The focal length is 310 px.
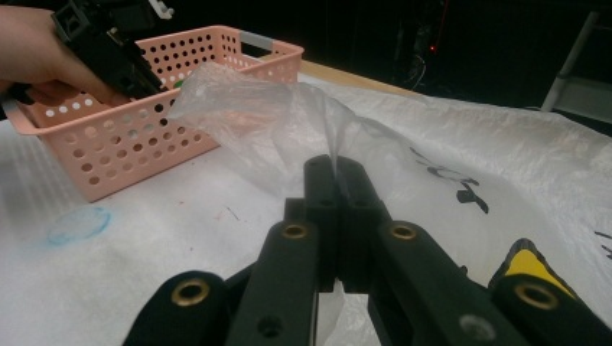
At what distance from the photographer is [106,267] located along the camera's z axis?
233 mm

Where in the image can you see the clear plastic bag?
(260,108)

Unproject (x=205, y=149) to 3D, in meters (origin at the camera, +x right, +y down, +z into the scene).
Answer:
(-0.111, -0.026, 0.350)

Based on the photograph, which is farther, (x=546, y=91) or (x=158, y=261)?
(x=546, y=91)

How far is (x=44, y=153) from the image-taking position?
36.3cm

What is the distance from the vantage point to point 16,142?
38.6cm

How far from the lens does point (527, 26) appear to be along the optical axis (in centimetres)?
135.5

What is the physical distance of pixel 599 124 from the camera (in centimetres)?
129.2

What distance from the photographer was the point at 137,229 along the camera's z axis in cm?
26.2

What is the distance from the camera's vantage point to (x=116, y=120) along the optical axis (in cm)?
26.9

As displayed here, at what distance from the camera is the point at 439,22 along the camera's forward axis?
171.5 centimetres

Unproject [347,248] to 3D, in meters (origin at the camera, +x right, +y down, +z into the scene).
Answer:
(0.011, 0.019, 0.080)

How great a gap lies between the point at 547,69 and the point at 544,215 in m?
1.460

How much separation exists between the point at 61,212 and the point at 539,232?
0.401 meters

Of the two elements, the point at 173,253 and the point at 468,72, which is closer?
the point at 173,253

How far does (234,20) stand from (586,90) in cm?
143.8

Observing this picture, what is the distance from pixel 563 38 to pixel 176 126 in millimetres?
1581

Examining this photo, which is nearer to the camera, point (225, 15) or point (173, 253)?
point (173, 253)
